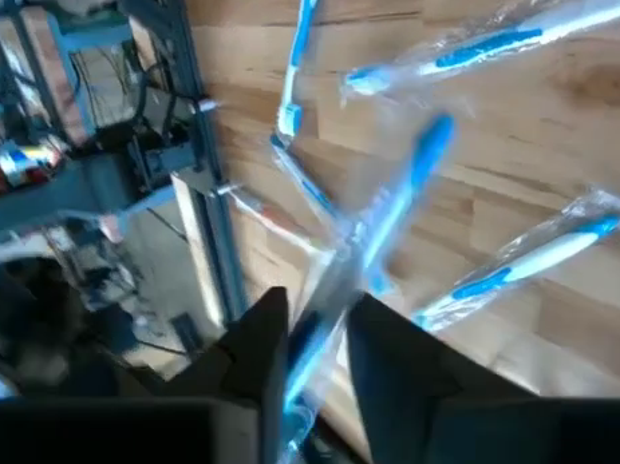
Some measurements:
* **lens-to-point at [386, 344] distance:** 7.4 cm
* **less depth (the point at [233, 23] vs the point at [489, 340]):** the point at [489, 340]
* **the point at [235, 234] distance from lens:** 64.0 cm
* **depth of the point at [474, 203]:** 28.2 cm
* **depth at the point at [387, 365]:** 7.3 cm
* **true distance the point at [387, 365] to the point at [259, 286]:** 58.4 cm
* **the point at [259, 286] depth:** 64.7 cm
